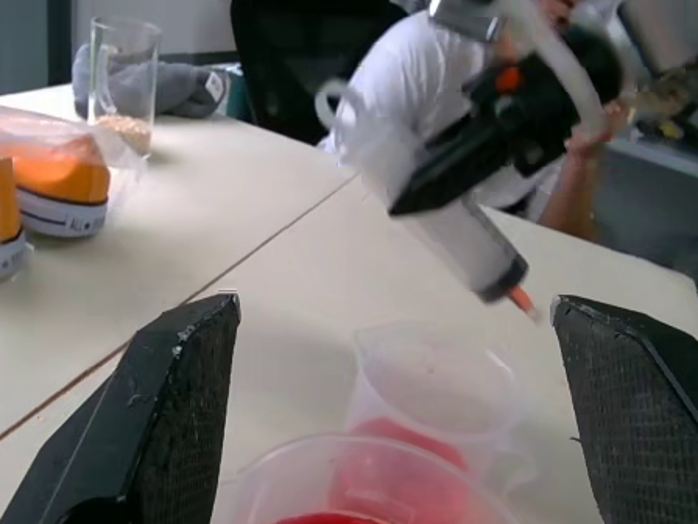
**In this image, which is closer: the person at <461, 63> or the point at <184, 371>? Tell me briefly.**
The point at <184, 371> is closer.

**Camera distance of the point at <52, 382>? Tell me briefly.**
It's 0.326 metres away.

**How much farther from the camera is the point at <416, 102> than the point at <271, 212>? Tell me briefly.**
The point at <416, 102> is farther by 0.376 metres.

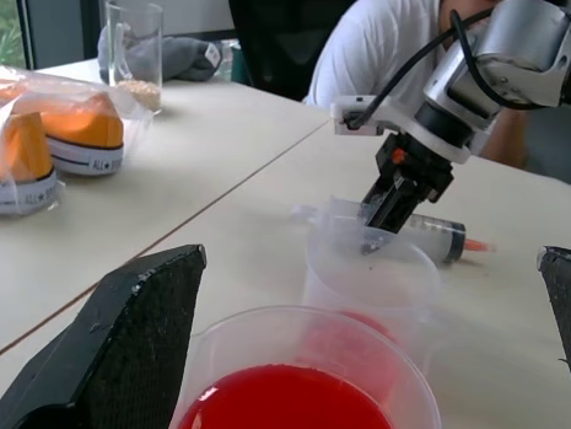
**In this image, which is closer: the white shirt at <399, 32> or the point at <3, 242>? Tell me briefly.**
The point at <3, 242> is closer.

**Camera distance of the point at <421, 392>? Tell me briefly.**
It's 0.176 metres away.

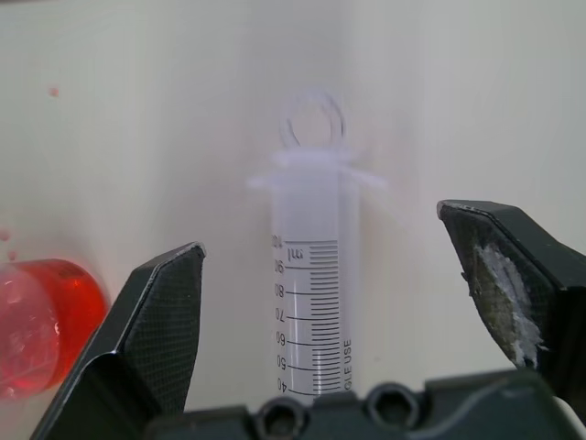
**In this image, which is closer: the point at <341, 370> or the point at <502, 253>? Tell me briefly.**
The point at <502, 253> is closer.

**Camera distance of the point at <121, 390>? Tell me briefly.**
It's 0.062 metres away.

